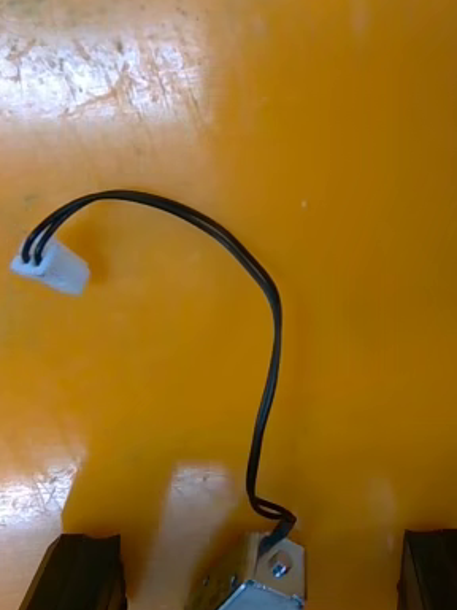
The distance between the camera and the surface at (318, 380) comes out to 9cm.
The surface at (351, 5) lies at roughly 7cm from the camera.
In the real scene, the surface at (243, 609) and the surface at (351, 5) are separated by 9cm, point to point.
